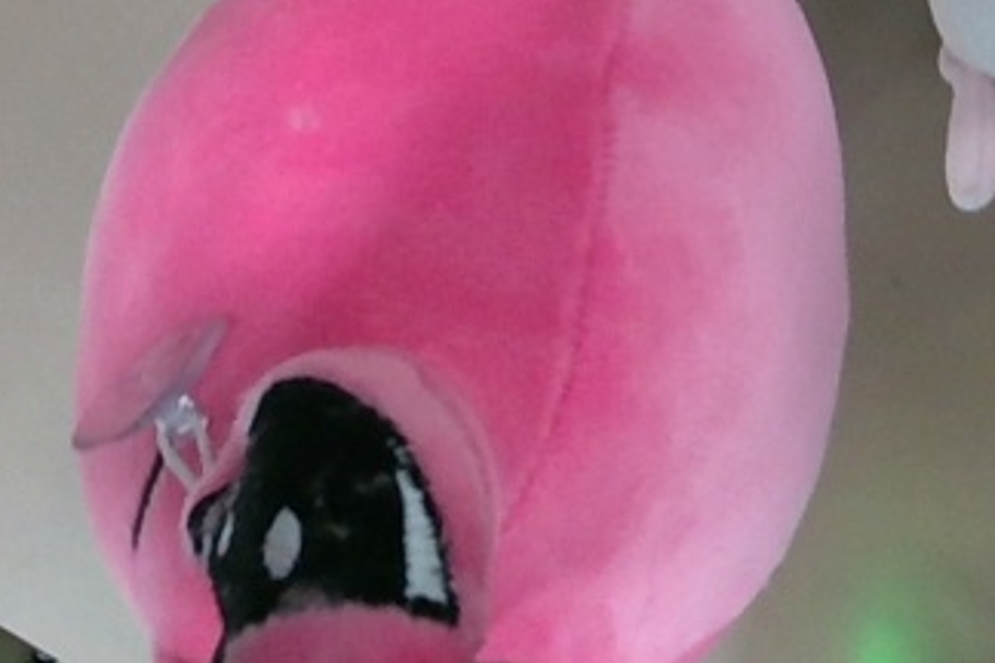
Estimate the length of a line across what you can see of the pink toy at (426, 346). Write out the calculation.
Actual span ≈ 12.0 cm
Edge pixels: (123, 581), (811, 50)
Apparent span = √((811 - 123)² + (581 - 50)²) = 869 px
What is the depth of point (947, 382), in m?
0.554
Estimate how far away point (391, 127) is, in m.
0.155
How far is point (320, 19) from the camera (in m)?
0.162
